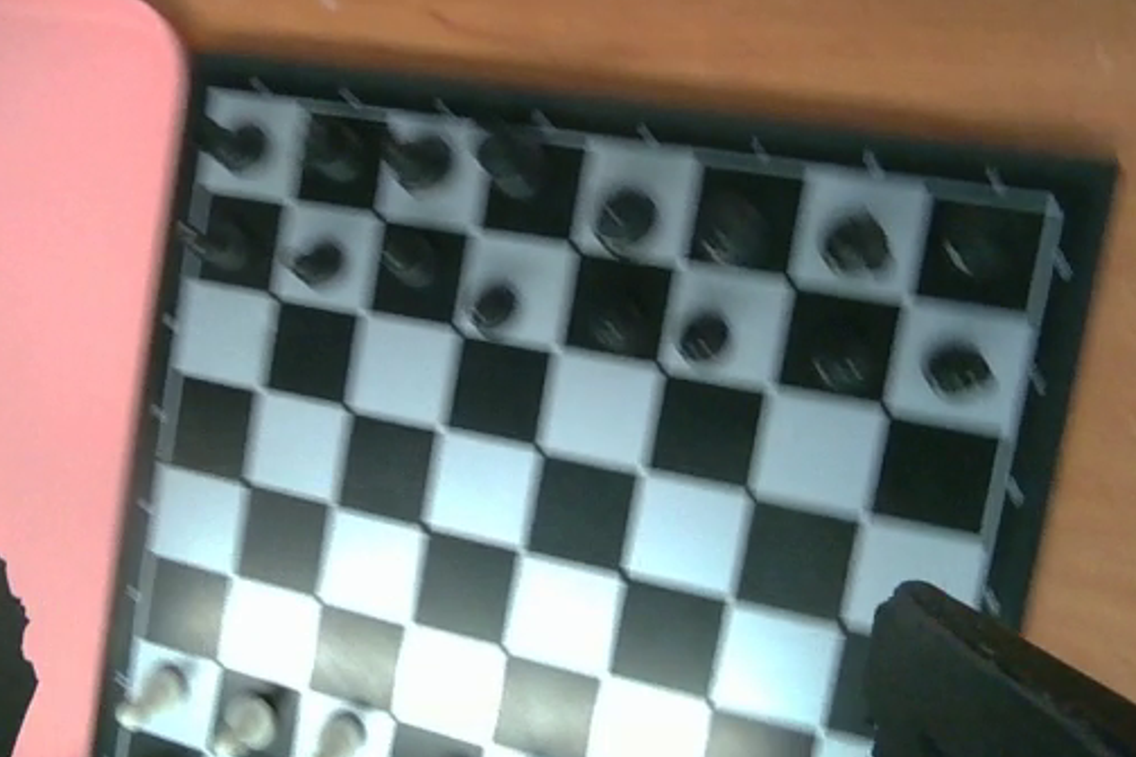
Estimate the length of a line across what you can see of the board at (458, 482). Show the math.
Real size ≈ 27.6 cm
Edges: (141, 443), (1033, 554)
Apparent size = √((1033 - 141)² + (554 - 443)²) = 899 px
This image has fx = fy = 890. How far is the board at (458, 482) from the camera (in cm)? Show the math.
Distance = focal length × real size / apparent size = 890 × 27.6 / 899 = 27.3 cm
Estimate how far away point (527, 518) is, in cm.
27.4
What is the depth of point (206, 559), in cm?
30.1
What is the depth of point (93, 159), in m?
0.321
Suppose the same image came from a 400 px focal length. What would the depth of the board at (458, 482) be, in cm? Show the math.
Distance = focal length × real size / apparent size = 400 × 27.6 / 899 = 12.3 cm
